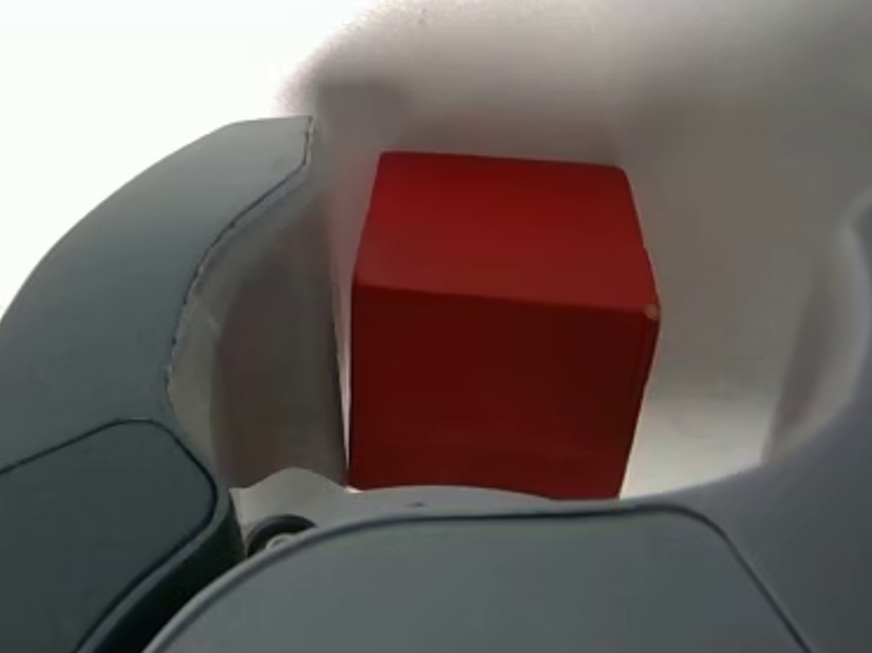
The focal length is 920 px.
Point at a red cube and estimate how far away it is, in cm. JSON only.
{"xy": [503, 324], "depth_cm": 12.2}
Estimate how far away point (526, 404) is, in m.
0.126
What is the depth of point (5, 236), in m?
0.180
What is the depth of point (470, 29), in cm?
14.3
